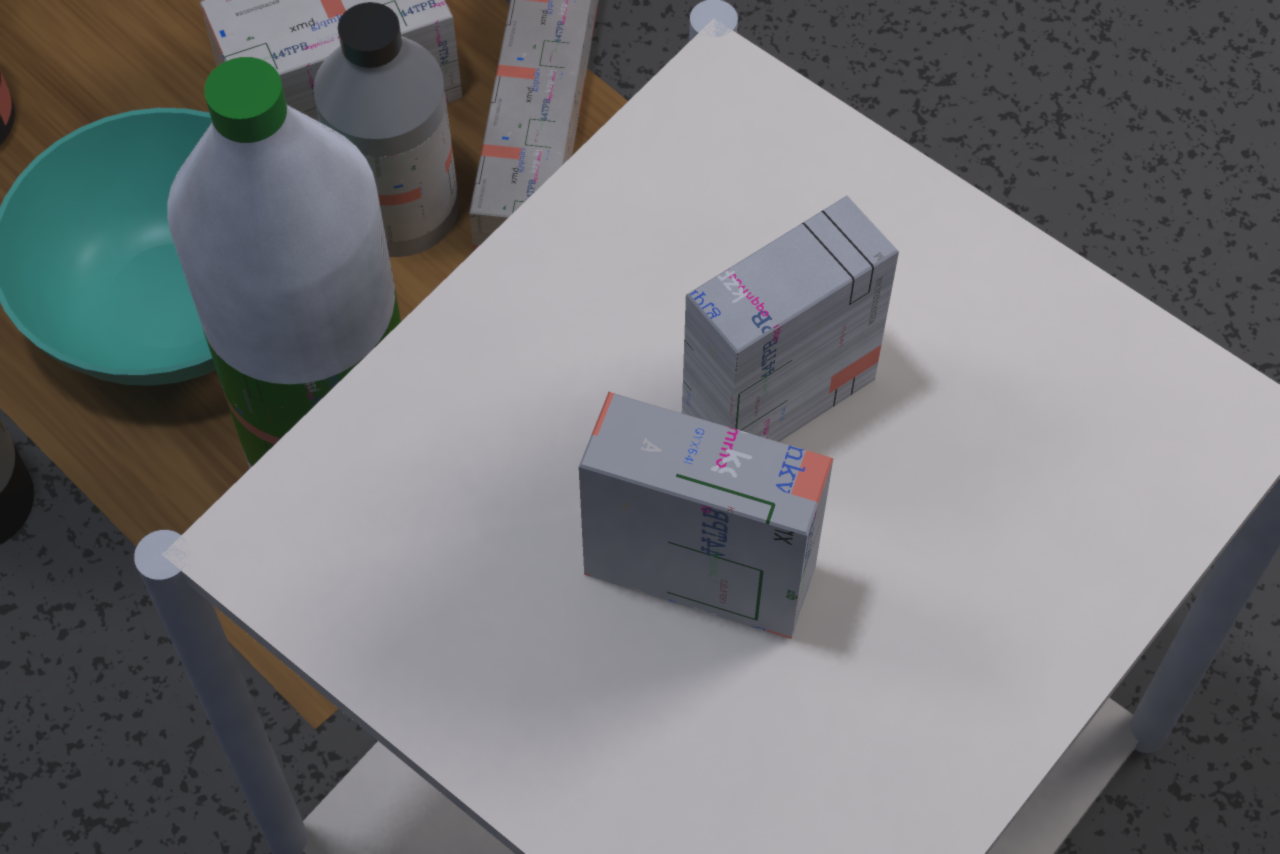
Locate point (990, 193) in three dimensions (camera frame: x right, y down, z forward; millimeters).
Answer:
(192, -128, 1214)

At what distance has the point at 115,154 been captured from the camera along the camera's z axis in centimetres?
117.7

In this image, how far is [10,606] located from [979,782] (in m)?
0.567

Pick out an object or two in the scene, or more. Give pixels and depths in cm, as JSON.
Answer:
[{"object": "bottle", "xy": [393, 124], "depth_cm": 109.7}]

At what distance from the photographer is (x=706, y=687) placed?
0.735 metres

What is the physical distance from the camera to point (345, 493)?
0.769m

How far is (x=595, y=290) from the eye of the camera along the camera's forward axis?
809 mm

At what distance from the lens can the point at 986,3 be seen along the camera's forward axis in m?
1.278

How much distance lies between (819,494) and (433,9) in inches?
22.96

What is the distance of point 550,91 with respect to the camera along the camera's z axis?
120.2 centimetres

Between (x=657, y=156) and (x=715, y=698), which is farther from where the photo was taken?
(x=657, y=156)

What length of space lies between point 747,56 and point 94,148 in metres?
0.453

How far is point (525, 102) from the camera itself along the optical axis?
1.199m

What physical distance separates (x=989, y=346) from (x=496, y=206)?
429 mm

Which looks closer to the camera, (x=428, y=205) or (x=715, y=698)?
(x=715, y=698)

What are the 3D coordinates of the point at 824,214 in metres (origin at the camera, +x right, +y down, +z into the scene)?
(0.060, -0.069, 0.722)

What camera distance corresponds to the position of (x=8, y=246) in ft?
3.737

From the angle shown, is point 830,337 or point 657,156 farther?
point 657,156
